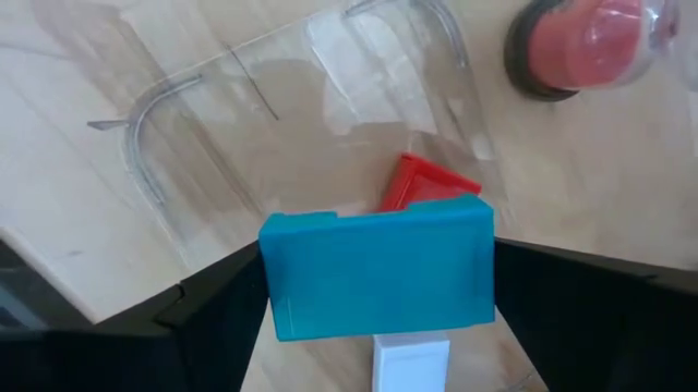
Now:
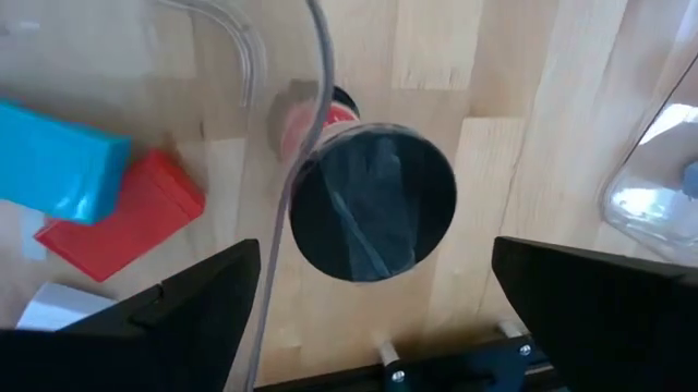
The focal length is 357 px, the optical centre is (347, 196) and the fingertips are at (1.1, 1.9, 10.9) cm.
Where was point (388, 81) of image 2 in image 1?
out of view
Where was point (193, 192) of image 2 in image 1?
[480, 187]
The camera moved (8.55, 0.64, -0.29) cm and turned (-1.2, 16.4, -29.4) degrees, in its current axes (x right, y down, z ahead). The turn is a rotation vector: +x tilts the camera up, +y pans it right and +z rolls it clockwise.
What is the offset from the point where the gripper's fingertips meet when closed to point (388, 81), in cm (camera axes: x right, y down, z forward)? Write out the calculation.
Same point in image 1: out of view, so can't triangulate
Depth by eye ≈ 18.4 cm
Right of the camera = (x - centre x) × depth / focal length = (388 - 347) × 18.4 / 357 = 2.1 cm
Down from the camera = (y - centre y) × depth / focal length = (81 - 196) × 18.4 / 357 = -5.9 cm
From the fingertips = (right, down, depth) - fingertips = (2.1, -5.9, 18.4) - (1.1, 1.9, 10.9) = (1.0, -7.8, 7.5) cm
If I closed now, would that point be between the fingertips? no
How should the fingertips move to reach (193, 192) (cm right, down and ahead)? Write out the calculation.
Same point in image 1: (480, 187)
Lens distortion: small
With the camera's turn undone = (480, 187) rotated by (1.2, -16.4, 29.4) degrees = (366, 218)
Parallax in x = 366 - 193 = 173 px
Pixels from centre = 366 - 347 = 19 px
Depth = (focal length × move right - pixels from centre × move ahead) / parallax = (357 × 8.55 - 19 × (-0.29)) / 173 = (3052.35 - (-5.51)) / 173 = 3057.86 / 173 = 17.7 cm
Right of the camera = (x - centre x) × depth / focal length = (193 - 347) × 17.7 / 357 = -7.6 cm
Down from the camera = (y - centre y) × depth / focal length = (192 - 196) × 17.7 / 357 = -0.2 cm
From the fingertips = (right, down, depth) - fingertips = (-7.6, -0.2, 17.7) - (1.1, 1.9, 10.9) = (-8.7, -2.1, 6.8) cm
If I closed now, would that point be between the fingertips? no
